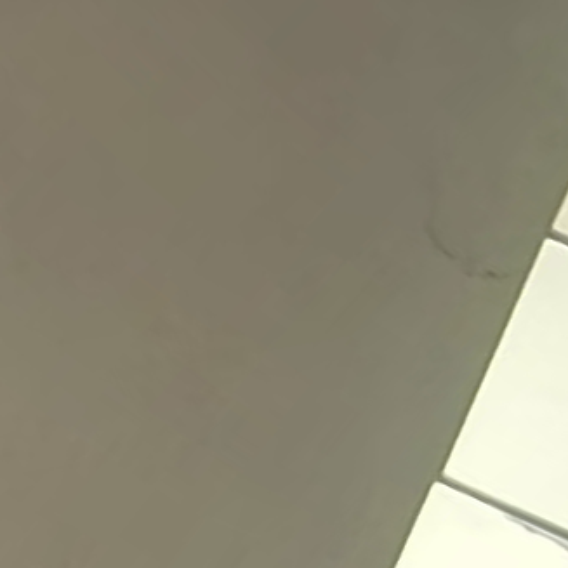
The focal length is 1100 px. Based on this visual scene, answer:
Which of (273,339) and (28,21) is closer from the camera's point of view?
(273,339)

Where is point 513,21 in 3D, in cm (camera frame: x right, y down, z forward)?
(24.2, -27.6, 117.0)

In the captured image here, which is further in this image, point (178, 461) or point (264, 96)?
point (264, 96)

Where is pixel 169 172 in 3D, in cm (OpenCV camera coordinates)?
(-13.4, -13.0, 132.3)

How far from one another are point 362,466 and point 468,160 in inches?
17.25

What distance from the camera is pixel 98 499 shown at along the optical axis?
95.5 cm

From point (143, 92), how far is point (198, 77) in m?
0.07

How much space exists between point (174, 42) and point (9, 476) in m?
0.58

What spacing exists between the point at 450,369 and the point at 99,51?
0.61m

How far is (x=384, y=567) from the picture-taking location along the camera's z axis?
87.8 cm

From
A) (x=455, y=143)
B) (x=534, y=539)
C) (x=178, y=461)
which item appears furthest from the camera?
(x=455, y=143)

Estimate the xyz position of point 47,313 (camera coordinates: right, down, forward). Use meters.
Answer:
(-0.241, 0.031, 1.150)

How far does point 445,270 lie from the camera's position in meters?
1.04

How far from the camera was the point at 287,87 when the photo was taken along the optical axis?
1304 mm

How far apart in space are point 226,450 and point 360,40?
52.0cm

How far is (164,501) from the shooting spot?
956 mm

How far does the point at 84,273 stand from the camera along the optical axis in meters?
1.23

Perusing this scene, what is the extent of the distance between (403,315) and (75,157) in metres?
0.48

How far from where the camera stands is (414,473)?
92.2cm

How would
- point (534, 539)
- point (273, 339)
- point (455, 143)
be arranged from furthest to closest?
point (455, 143)
point (273, 339)
point (534, 539)

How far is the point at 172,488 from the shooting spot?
96.4 cm

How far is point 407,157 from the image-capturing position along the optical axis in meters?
1.28
